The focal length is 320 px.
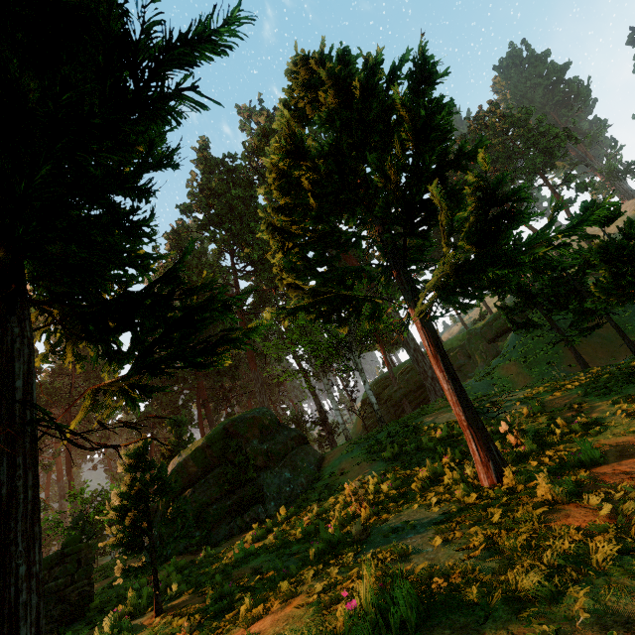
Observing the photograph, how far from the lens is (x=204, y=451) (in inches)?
580

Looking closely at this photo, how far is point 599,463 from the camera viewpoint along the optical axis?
6.09 meters

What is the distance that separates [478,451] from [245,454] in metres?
11.0

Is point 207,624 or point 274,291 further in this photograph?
point 274,291

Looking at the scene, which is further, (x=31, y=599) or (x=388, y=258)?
(x=388, y=258)

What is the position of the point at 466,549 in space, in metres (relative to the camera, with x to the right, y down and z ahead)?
(1.82, 2.83, 3.88)

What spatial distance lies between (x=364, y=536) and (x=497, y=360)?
1085 inches

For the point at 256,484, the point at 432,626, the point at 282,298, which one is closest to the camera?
the point at 432,626

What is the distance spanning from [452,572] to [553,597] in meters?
1.14

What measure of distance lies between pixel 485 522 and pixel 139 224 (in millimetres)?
5694

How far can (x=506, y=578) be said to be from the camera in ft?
9.36

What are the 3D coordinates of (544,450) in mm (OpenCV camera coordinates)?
(5604, 3298, 7848)

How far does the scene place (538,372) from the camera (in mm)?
24062

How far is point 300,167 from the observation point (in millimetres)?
8500

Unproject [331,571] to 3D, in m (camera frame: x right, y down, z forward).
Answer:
(0.20, 3.58, 4.47)

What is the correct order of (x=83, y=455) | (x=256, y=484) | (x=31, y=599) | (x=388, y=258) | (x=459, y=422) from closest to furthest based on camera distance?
(x=31, y=599), (x=459, y=422), (x=388, y=258), (x=256, y=484), (x=83, y=455)

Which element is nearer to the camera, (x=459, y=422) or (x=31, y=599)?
(x=31, y=599)

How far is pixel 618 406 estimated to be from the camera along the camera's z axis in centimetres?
912

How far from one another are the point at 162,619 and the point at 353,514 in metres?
4.42

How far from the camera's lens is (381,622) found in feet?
8.33

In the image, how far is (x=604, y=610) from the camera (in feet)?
6.94

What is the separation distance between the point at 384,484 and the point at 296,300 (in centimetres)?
624

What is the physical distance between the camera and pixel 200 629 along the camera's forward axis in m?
4.87
